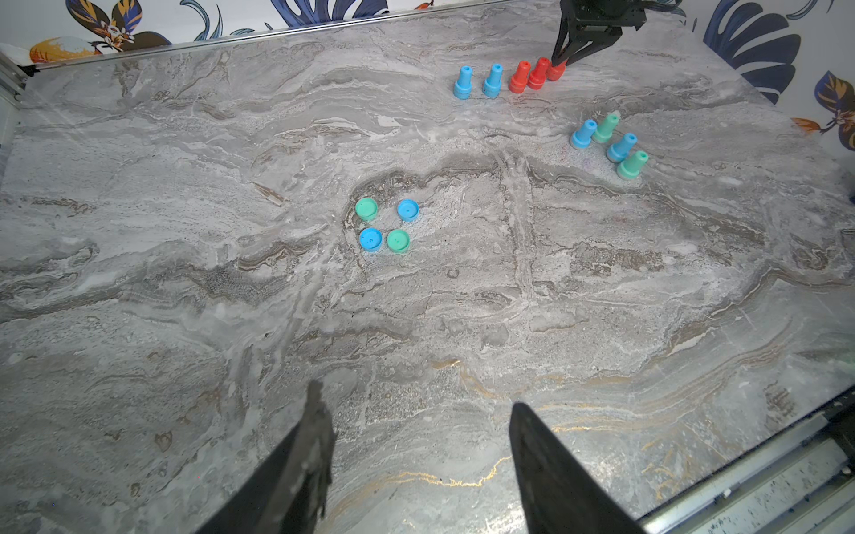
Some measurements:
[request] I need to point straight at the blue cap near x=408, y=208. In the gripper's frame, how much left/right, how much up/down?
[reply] It's 16 mm left and 34 mm down.
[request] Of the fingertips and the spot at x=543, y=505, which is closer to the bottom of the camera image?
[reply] The spot at x=543, y=505 is nearer the bottom of the camera image than the fingertips.
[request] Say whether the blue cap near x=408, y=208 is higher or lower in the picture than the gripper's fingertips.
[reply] The blue cap near x=408, y=208 is higher in the picture.
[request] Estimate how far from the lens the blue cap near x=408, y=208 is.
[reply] Looks like 368 mm.
